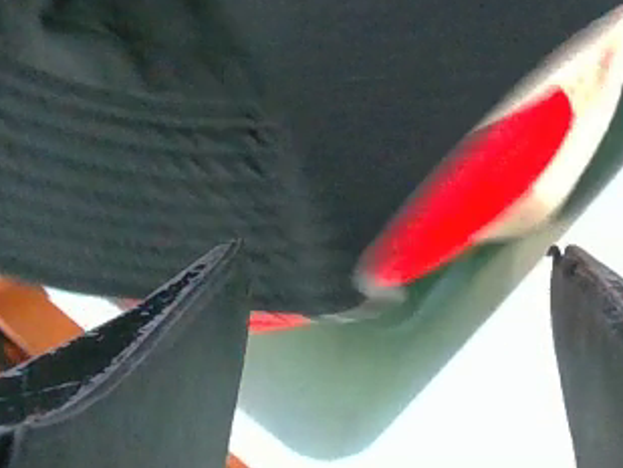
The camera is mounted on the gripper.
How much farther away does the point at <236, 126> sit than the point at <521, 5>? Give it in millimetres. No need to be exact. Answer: Roughly 116 millimetres
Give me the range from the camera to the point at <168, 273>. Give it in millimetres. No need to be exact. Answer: Roughly 227 millimetres
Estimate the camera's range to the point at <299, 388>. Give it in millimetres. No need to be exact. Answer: Roughly 264 millimetres
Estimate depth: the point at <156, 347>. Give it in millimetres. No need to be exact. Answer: Roughly 100 millimetres
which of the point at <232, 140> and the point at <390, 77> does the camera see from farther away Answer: The point at <232, 140>
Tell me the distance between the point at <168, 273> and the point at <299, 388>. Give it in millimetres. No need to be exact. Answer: Roughly 65 millimetres
